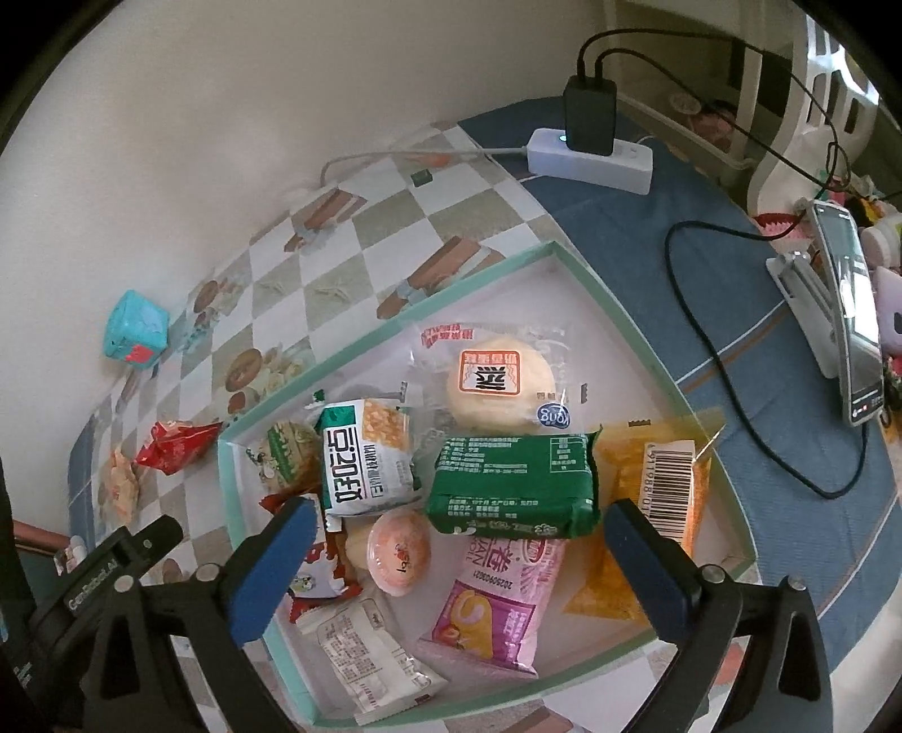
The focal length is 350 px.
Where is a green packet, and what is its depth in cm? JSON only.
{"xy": [518, 487], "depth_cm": 14.1}
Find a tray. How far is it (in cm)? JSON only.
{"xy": [543, 283], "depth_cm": 22.1}
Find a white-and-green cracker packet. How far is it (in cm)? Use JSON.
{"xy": [367, 472], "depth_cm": 17.9}
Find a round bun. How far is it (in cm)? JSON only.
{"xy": [490, 413], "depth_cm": 16.5}
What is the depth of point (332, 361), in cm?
22.5
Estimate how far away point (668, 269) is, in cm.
20.8
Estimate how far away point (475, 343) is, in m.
0.18
